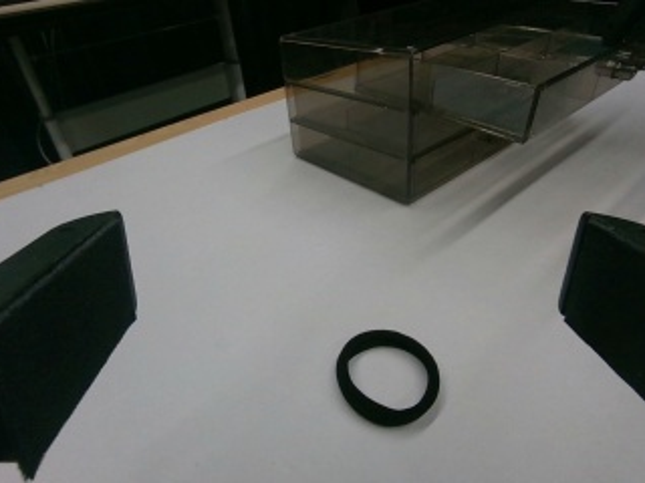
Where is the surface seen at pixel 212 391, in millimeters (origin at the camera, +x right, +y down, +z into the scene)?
(-51, 70, 202)

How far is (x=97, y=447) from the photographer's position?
18.3 cm

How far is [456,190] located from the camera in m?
0.33

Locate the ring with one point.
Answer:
(388, 375)

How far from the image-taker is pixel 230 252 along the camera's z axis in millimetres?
291

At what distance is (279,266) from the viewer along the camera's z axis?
10.75 inches

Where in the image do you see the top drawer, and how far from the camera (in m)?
(502,83), 0.227 m

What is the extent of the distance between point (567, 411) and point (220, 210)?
10.09 inches

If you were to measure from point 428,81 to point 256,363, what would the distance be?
0.20 metres

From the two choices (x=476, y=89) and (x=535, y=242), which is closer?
(x=476, y=89)

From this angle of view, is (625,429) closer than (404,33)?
Yes

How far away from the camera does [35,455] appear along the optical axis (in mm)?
61

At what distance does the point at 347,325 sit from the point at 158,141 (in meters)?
0.36

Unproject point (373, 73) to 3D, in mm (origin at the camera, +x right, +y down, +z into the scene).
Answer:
(33, -110, 286)

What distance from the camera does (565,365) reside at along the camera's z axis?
0.20 m

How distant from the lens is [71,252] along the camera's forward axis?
0.07 meters

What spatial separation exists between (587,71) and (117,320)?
0.27 metres

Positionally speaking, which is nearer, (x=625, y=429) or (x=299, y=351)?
(x=625, y=429)

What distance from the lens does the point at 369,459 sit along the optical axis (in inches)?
6.68
